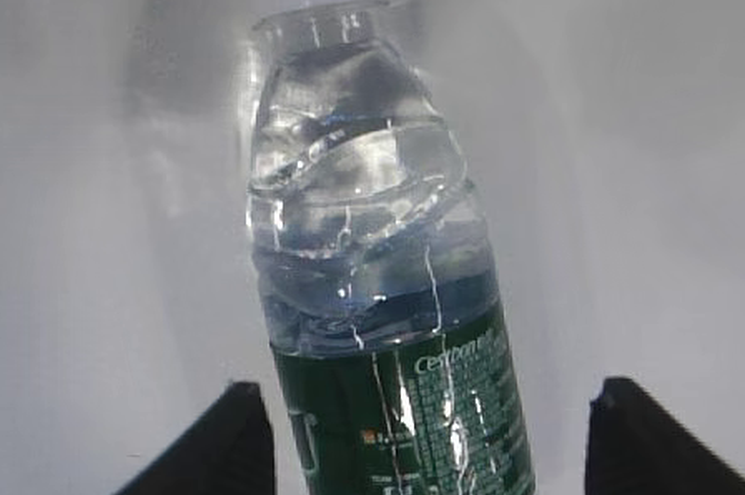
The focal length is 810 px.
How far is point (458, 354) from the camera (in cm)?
19.1
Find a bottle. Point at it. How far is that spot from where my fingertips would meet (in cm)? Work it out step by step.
Where the fingertips would meet: at (428, 403), depth ≈ 12.1 cm
Bottle: at (391, 381), depth ≈ 18.6 cm
Ahead = object depth - fingertip depth = 18.6 - 12.1 = 6.5 cm
Right of the fingertips ≈ -0.9 cm
Down from the fingertips ≈ 0.9 cm
Total distance = sqrt(ahead^2 + right^2 + down^2) = sqrt(6.5^2 + (-0.9)^2 + 0.9^2) = 6.6 cm
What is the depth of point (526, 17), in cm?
23.6
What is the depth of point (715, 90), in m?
0.253
